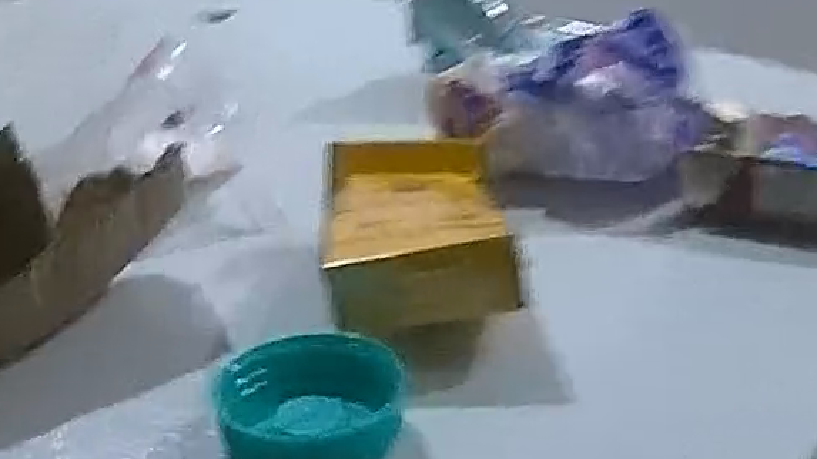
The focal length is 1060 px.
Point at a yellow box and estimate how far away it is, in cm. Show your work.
Position in the image: (417, 248)
Edge pixels: (322, 244), (504, 216)
Size in the image = √((504 - 322)² + (244 - 216)²) = 184 px
Actual size ≈ 5.4 cm
Distance = focal length × actual size / size in the image = 1060 × 5.4 / 184 = 31.1 cm
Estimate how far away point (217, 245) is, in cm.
39.5
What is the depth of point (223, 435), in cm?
26.3
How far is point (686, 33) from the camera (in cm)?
118.5
